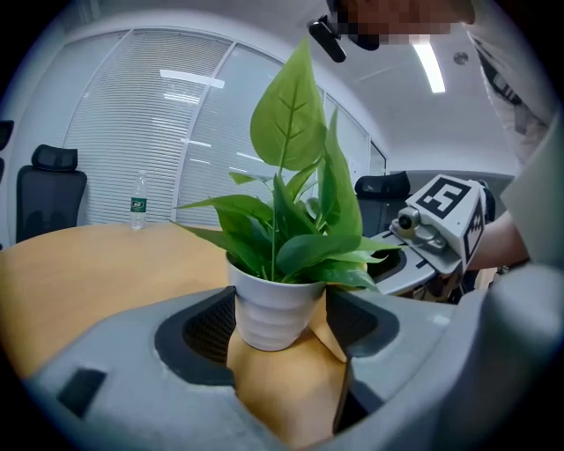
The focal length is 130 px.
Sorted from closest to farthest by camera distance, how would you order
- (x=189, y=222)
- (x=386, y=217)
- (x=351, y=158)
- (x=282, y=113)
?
(x=282, y=113), (x=386, y=217), (x=189, y=222), (x=351, y=158)

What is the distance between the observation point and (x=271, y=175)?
3.359 ft

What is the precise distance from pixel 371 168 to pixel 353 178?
2.593ft

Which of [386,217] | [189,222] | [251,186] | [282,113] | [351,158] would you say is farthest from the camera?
[351,158]

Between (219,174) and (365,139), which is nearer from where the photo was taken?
(219,174)

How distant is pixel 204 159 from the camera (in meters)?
0.77

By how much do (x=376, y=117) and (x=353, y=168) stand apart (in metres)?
1.77

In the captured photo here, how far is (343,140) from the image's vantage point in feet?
4.73

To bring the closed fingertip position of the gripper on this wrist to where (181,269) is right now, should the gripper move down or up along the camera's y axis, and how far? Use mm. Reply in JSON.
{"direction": "down", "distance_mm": 42}

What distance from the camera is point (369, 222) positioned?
73.7 cm

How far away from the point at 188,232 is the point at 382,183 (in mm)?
1056

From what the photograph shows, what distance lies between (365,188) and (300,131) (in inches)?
34.98

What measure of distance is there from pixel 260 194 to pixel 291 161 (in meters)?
0.95

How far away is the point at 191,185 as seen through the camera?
0.75 m

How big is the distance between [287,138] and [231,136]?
39.52 inches

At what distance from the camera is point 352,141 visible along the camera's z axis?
1562 mm

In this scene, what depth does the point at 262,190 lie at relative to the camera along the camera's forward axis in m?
1.01

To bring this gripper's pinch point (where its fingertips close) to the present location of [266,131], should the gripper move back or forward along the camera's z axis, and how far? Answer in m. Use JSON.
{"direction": "back", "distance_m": 0.032}

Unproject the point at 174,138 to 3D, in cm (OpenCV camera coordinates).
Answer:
(-70.3, -54.3, 63.2)

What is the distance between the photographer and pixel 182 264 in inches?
9.60

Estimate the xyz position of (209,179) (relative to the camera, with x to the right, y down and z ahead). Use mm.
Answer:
(-492, -290, 803)

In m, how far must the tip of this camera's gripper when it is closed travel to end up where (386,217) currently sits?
0.80

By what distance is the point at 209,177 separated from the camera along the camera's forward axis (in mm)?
801

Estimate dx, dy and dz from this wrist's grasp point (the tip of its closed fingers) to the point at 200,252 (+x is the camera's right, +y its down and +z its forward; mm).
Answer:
(-235, 29, 219)

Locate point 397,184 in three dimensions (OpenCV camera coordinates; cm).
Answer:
(62.9, -20.8, 58.1)

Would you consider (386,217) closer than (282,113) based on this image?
No
